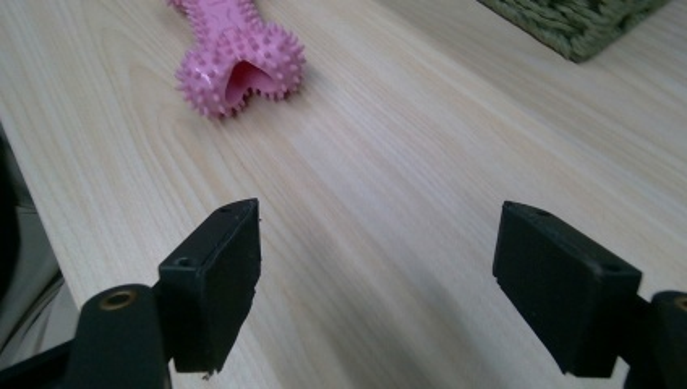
[request] Which is farther away in this picture, the spot at <485, 41> or the basket at <584, 20>?
A. the spot at <485, 41>
B. the basket at <584, 20>
[reply] A. the spot at <485, 41>
[request] At what distance from the camera does the toy at <235, 49> appear?
A. 7.4 centimetres
B. 15.5 centimetres
[reply] B. 15.5 centimetres
[request] How far off is the spot at <665, 41> from whoever took this picture?
A. 30.1 centimetres
B. 17.5 centimetres
[reply] B. 17.5 centimetres
